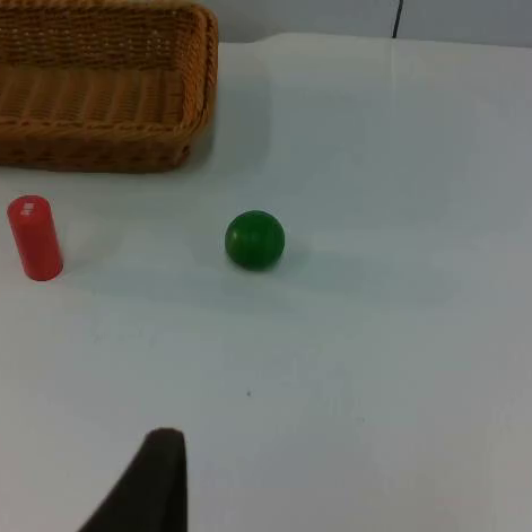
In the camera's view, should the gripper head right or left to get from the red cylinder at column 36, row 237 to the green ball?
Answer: Right
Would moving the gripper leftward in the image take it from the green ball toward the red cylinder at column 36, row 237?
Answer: Yes
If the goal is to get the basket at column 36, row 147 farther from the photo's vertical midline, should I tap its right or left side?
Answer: Right
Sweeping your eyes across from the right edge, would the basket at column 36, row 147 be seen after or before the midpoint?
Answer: After
